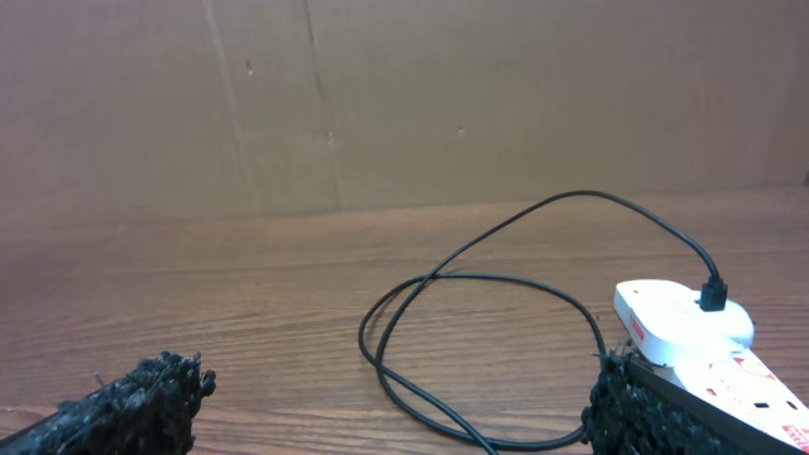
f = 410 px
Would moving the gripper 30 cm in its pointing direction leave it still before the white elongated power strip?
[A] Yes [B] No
B
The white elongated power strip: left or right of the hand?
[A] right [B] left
A
